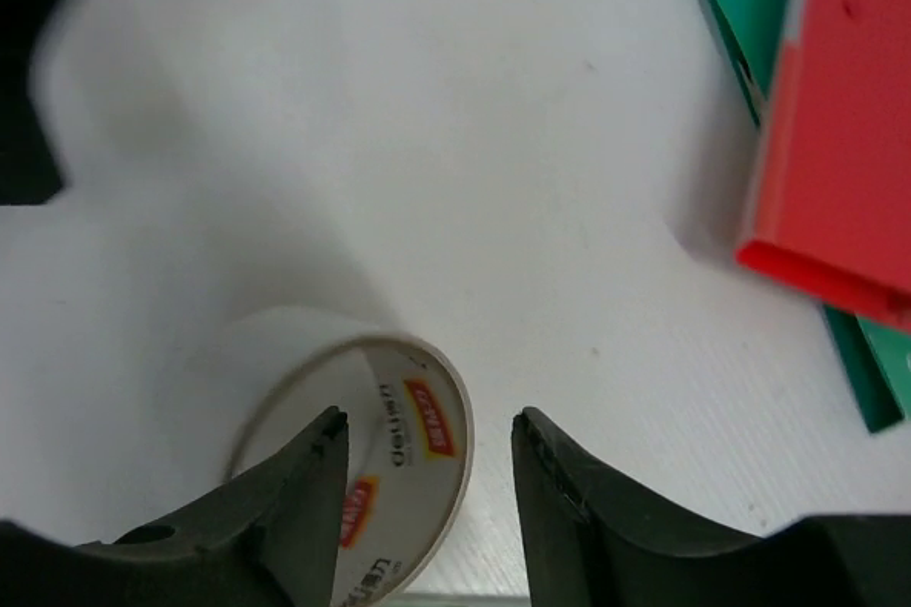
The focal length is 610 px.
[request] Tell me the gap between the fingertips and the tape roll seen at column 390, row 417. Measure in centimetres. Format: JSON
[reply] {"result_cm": 5.2}
